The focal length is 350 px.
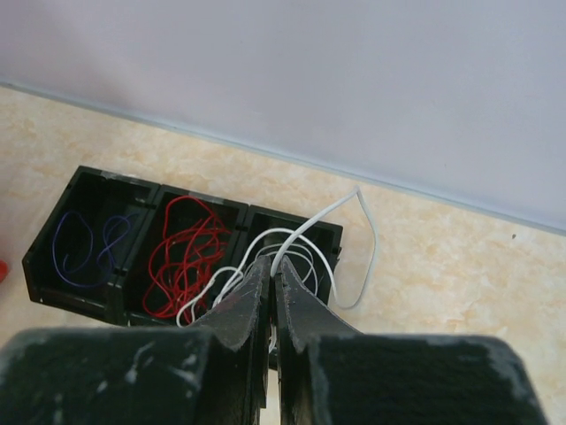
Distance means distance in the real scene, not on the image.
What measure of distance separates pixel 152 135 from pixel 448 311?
1.742ft

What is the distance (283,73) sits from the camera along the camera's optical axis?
434 mm

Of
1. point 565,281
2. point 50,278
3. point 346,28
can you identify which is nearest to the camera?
point 346,28

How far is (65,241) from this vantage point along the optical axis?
45.7cm

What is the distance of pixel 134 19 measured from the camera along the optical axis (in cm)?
42.8

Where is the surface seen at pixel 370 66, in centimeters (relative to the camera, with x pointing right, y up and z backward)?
(9.9, 16.6, -38.5)

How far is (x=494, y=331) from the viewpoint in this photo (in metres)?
0.452

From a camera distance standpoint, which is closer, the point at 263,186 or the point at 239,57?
the point at 239,57

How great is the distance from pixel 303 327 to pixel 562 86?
40.7cm

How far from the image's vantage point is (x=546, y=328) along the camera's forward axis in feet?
1.489

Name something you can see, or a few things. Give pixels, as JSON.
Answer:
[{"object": "white cable", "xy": [343, 201]}]

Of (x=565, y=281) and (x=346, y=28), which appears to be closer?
(x=346, y=28)

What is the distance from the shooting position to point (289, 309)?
0.089 metres

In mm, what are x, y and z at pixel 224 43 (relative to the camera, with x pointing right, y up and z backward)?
(-72, 209, -421)

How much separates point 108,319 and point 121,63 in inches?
14.27

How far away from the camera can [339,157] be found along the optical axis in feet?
1.790

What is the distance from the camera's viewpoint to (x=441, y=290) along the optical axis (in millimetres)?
475

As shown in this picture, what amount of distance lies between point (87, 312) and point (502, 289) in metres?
0.549
